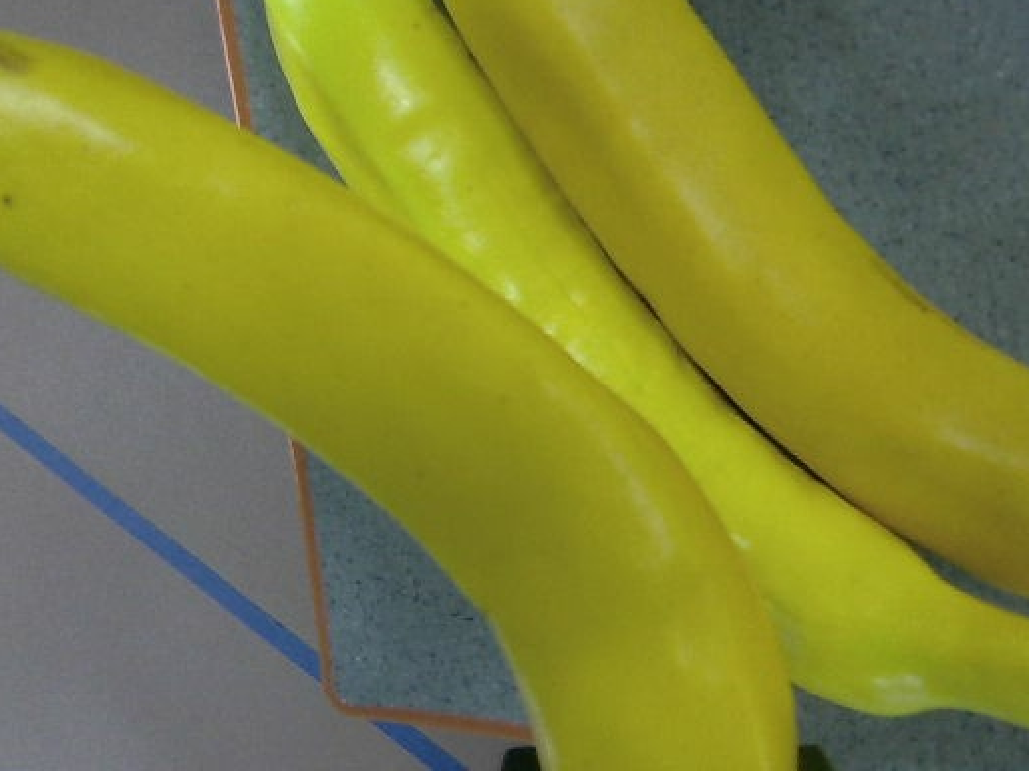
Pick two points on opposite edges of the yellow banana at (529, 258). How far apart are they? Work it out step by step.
Actual span ≈ 17.8 cm
Edge pixels: (267, 8), (1013, 722)
Apparent span = √((1013 - 267)² + (722 - 8)²) = 1033 px
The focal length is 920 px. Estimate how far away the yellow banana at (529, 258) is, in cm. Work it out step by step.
Distance = focal length · actual span / apparent span = 920 · 17.8 / 1033 = 15.9 cm
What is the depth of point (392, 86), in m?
0.171
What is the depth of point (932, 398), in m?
0.151
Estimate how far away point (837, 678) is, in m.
0.156
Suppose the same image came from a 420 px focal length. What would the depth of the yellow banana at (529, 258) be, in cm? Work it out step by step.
Distance = focal length · actual span / apparent span = 420 · 17.8 / 1033 = 7.2 cm
